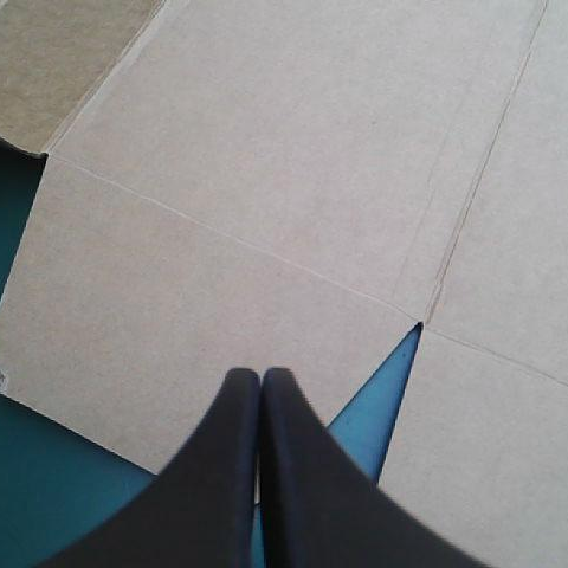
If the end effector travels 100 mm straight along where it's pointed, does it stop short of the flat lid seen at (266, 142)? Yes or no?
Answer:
yes
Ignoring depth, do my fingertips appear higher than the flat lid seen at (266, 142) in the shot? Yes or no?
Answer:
no
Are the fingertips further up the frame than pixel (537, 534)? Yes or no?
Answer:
yes
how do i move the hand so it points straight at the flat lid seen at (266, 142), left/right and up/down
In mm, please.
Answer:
right by 5 mm and up by 25 mm
